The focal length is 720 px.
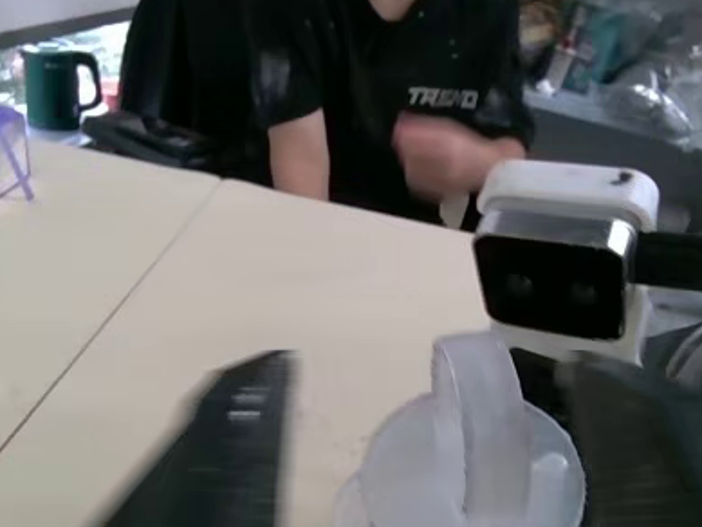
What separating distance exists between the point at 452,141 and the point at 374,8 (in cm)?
20.2

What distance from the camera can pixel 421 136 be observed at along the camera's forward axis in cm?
99.7

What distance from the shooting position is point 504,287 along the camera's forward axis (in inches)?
8.80

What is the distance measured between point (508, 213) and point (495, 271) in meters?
0.018

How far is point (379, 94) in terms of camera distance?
0.989m

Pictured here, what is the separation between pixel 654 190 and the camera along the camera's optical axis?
21.9cm

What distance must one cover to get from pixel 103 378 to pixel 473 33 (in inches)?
29.45

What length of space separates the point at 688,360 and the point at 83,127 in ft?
3.154

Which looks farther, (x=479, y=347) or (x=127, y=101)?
(x=127, y=101)

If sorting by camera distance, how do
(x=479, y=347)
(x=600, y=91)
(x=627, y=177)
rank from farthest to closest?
(x=600, y=91)
(x=627, y=177)
(x=479, y=347)

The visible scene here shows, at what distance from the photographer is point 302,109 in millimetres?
975

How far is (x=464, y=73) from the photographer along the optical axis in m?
0.992

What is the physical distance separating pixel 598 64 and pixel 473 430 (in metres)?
1.575

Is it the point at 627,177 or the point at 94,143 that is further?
the point at 94,143

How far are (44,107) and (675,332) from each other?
1.427 metres

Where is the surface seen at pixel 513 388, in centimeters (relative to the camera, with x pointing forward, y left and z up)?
(11.5, -2.6, -2.1)

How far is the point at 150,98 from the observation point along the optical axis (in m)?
1.212

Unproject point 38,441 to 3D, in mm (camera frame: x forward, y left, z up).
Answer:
(366, 163, -93)

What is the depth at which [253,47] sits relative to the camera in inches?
38.95

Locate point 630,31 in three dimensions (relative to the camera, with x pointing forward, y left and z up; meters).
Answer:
(1.501, -0.575, 0.477)

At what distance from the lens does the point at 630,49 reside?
4.967 ft

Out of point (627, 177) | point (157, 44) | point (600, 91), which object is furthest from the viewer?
point (600, 91)

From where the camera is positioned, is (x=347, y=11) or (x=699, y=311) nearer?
(x=699, y=311)
